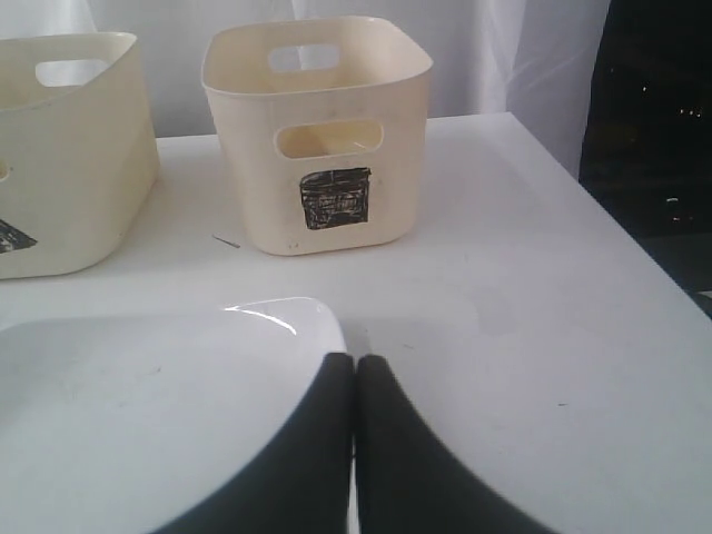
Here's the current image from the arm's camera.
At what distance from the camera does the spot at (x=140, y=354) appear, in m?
0.373
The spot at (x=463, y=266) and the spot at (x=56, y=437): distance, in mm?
299
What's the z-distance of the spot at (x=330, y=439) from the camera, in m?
0.083
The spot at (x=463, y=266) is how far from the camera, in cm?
43.7
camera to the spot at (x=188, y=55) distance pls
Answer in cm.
71.7
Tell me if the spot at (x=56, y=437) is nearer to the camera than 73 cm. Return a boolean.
True
